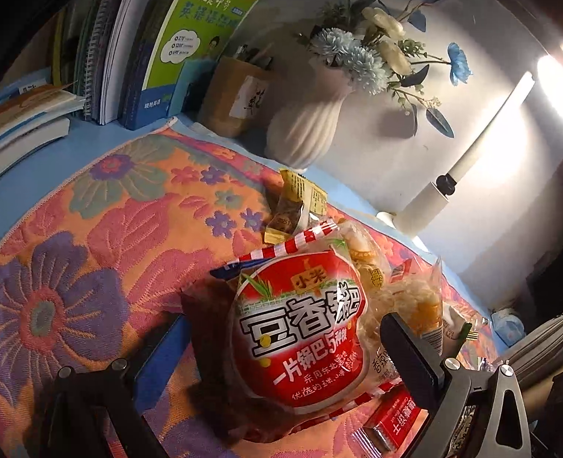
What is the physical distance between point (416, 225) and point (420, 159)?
0.403 ft

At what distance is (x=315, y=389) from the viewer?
6.9cm

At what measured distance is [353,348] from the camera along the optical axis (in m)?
0.080

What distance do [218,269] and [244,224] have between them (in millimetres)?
82

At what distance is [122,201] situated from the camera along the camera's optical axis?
0.143 metres

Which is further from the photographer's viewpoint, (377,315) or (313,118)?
(313,118)

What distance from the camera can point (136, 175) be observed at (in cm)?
16.8

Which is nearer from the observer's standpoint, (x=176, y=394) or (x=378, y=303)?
(x=176, y=394)

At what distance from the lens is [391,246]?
0.873 feet

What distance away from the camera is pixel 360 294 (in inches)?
3.99

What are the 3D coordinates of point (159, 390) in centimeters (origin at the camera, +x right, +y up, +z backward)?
(-4.9, -6.3, -6.3)

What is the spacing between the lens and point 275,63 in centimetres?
30.1

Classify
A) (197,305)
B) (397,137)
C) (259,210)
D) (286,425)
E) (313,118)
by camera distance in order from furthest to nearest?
(397,137), (313,118), (259,210), (197,305), (286,425)

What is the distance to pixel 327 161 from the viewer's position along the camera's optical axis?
39.3 cm

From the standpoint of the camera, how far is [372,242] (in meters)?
0.190

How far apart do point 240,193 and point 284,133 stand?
127mm

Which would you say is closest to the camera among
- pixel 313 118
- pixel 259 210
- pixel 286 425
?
pixel 286 425

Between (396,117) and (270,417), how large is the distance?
1.350 feet

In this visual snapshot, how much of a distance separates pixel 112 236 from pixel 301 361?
0.138 metres

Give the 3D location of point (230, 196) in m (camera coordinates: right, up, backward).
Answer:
(-0.047, 0.031, -0.207)

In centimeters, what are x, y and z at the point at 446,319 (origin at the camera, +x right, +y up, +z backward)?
(12.3, -6.3, -12.5)

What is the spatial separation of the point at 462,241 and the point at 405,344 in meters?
0.469
